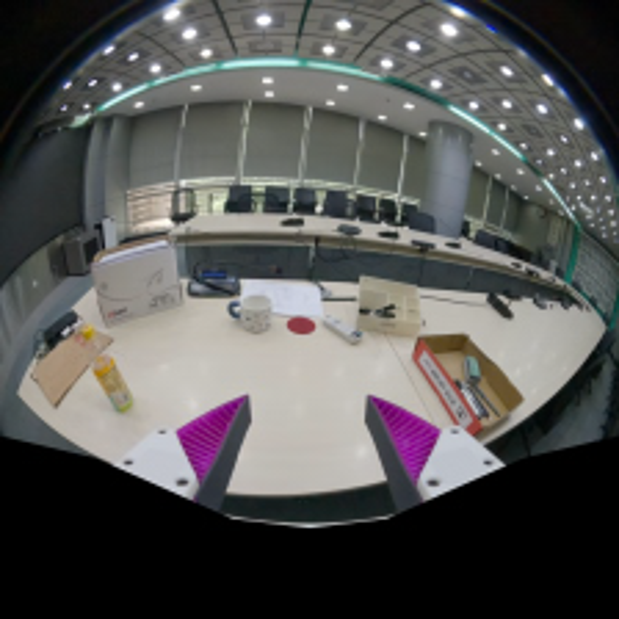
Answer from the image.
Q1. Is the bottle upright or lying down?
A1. Upright

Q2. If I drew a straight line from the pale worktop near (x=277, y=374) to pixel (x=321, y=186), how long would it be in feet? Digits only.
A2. 18

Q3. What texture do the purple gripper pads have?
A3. Ridged, with parallel lines

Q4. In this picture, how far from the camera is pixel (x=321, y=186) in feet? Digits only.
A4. 17

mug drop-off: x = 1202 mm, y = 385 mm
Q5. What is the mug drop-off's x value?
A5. 1202 mm

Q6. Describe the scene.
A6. A gripper with two purple-ridged fingers faces a pale table in a meeting room. On the table are a mug, a red disc, a bottle with a yellow label, boxes and other small items. Behind it are long tables, black chairs and windows with blinds drawn most of the way down.

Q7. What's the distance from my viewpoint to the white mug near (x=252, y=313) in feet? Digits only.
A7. 2

